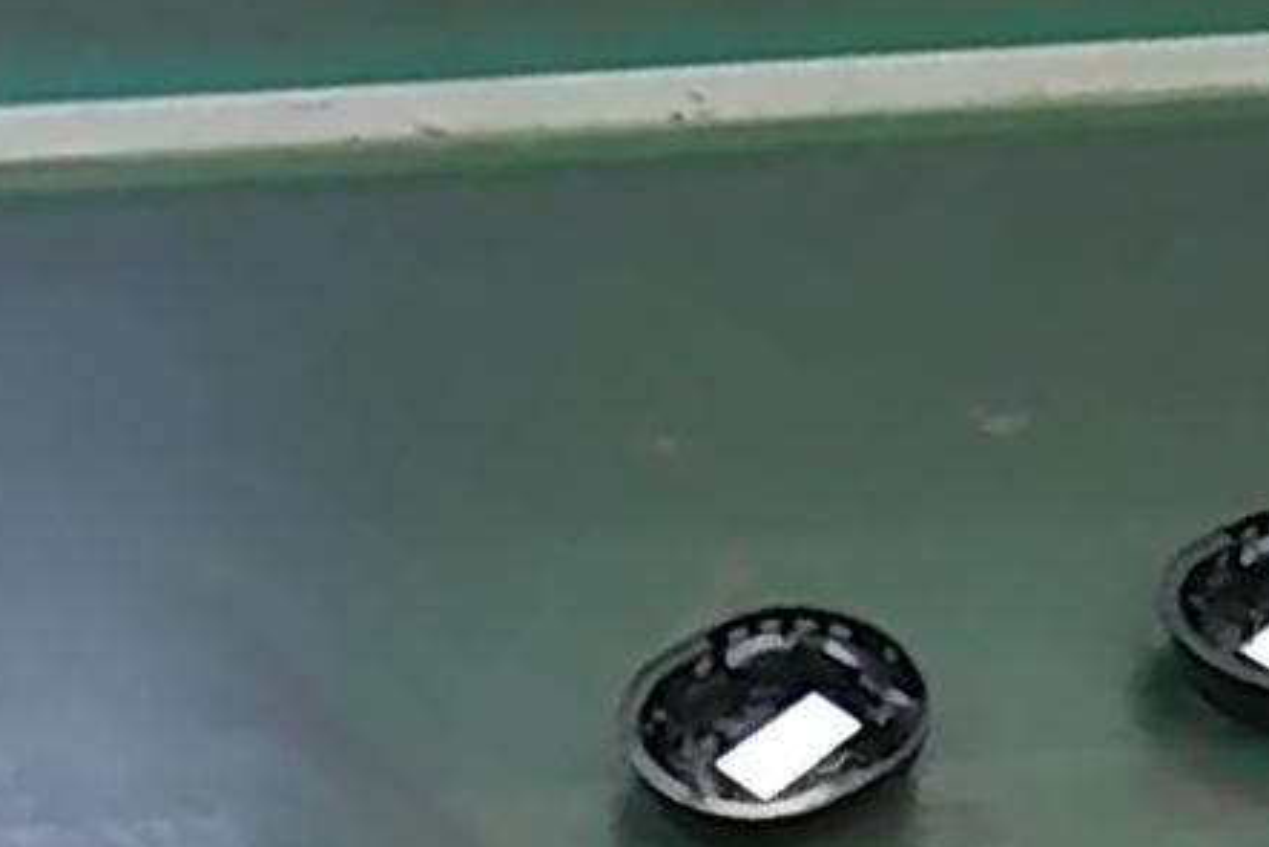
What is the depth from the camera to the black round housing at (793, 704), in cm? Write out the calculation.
Edge pixels: (621, 712), (930, 712)
Actual size across the view ~ 9.0 cm
Apparent size = 930 - 621 = 309 px
Focal length ~ 1980 px
Distance from the camera = focal length * actual size / apparent size = 1980 * 9.0 / 309 = 57.7 cm
